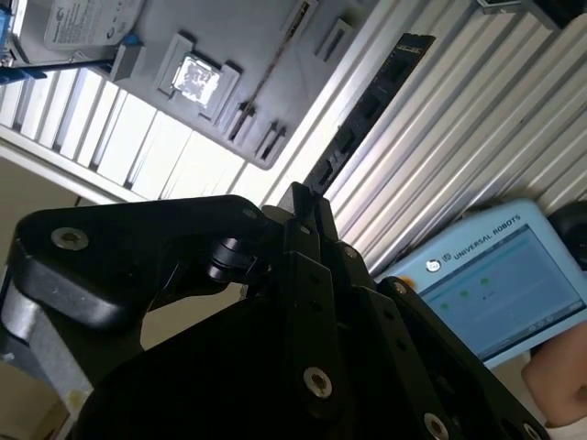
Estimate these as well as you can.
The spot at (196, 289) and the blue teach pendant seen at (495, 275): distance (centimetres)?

42.1 cm

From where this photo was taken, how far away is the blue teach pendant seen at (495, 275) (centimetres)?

42.3 cm.

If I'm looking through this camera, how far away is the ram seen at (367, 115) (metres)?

Roughly 0.146 m.

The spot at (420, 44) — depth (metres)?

0.136 m.

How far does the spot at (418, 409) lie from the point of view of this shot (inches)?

Somewhere near 2.5 in.

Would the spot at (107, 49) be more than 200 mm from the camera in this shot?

Yes.

